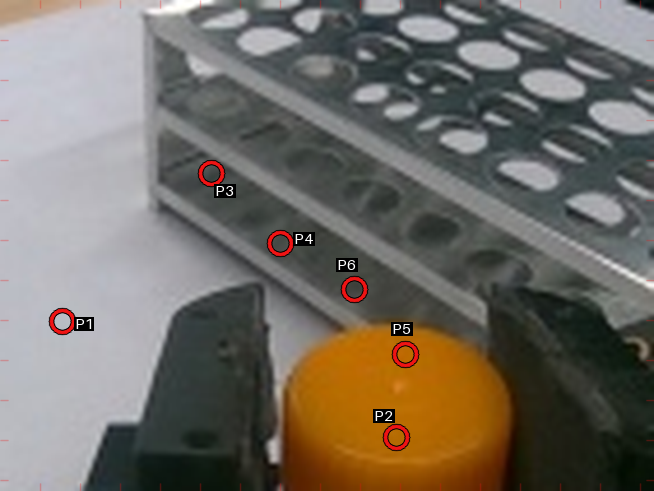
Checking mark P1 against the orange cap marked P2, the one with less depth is the orange cap marked P2.
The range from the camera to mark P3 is 343 millimetres.
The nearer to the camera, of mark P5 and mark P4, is mark P5.
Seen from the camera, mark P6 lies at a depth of 301 millimetres.
